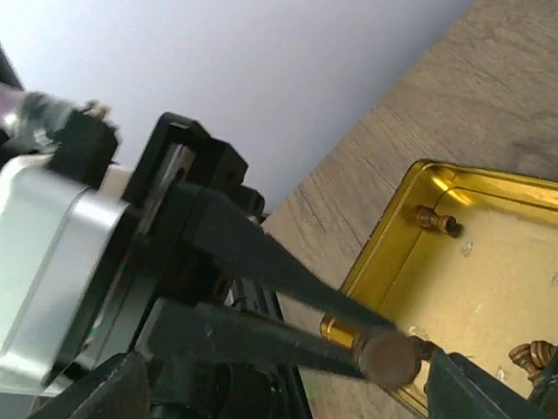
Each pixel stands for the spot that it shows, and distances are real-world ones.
[INFO] est. distance the point at (453, 78) to the point at (93, 43): 40.3cm
[INFO] Distance (the point at (246, 1), the point at (35, 103)): 49.0cm
[INFO] Euclidean distance the point at (121, 185) to the point at (487, 147): 34.9cm
[INFO] the point at (246, 1) z distance from camera: 54.8cm
